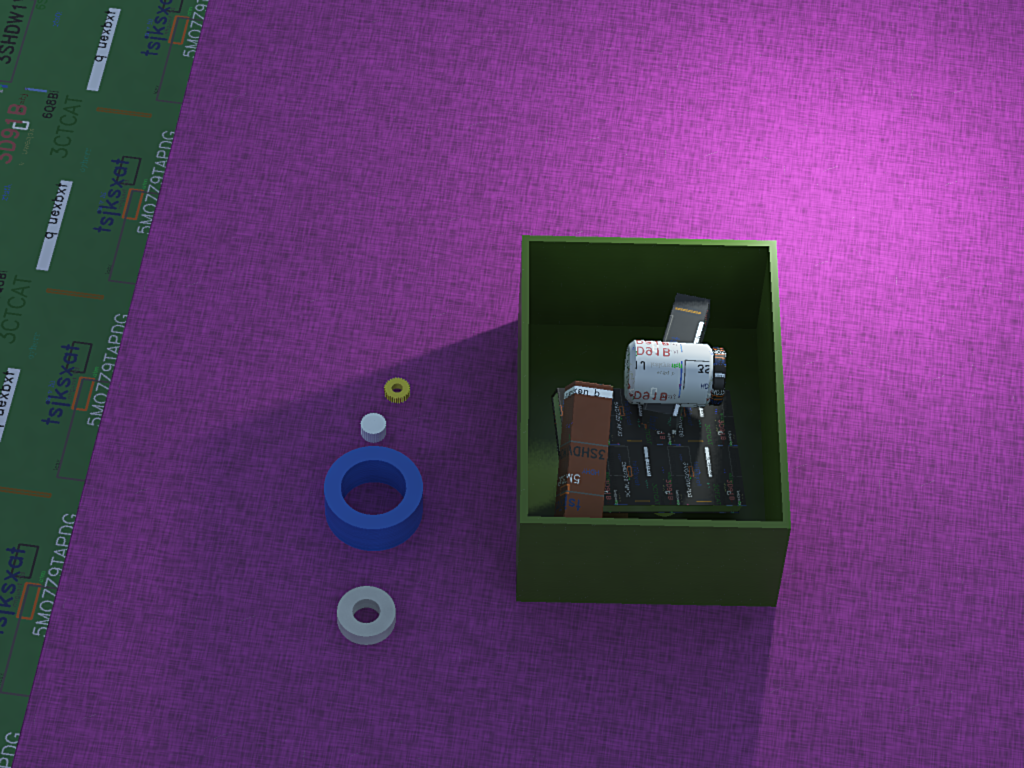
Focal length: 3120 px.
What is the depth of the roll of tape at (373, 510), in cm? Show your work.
True span: about 12.4 cm
Endpoints: (373, 446), (373, 550)
Span in pixels = 550 - 446 = 104 px
Depth = focal length * true span / span in pixels = 3120 * 12.4 / 104 = 372.0 cm
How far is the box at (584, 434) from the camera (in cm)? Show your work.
True span: about 15.3 cm
Endpoints: (578, 517), (589, 383)
Span in pixels = sqrt((589 - 578)^2 + (517 - 383)^2) = 134 px
Depth = focal length * true span / span in pixels = 3120 * 15.3 / 134 = 356.2 cm
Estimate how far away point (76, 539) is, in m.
3.614
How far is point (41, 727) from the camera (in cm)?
347.3
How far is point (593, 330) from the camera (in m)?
3.800
